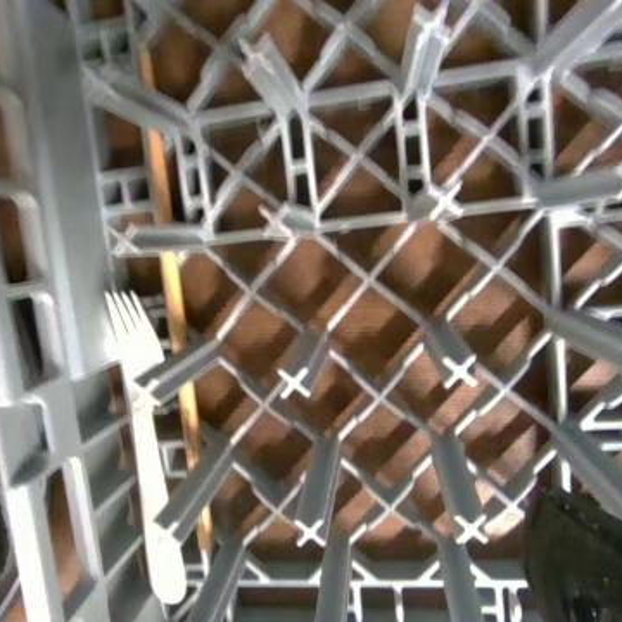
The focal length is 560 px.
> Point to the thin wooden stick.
(173, 301)
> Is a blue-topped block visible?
no
